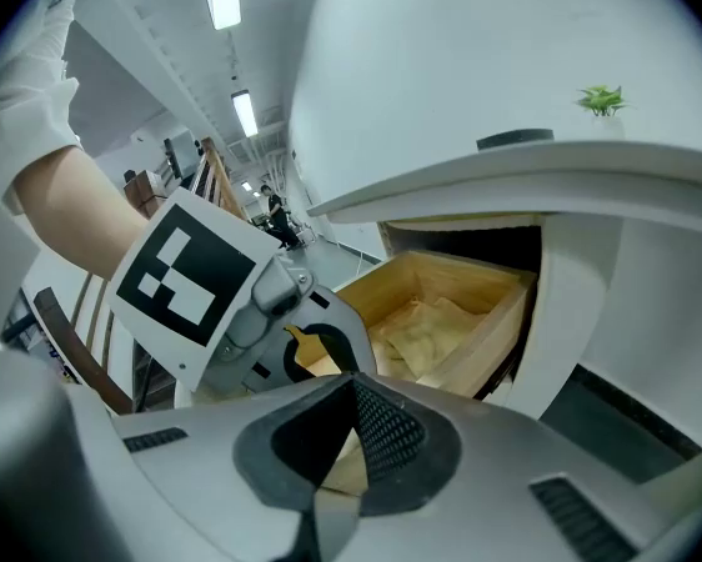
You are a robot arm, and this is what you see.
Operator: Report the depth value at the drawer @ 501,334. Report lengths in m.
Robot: 0.15
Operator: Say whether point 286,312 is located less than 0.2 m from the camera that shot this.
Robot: Yes
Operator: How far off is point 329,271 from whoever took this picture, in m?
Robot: 2.74
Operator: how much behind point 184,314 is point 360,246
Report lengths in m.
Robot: 2.36
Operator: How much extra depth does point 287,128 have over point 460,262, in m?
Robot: 2.62
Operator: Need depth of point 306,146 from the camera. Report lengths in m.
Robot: 2.40
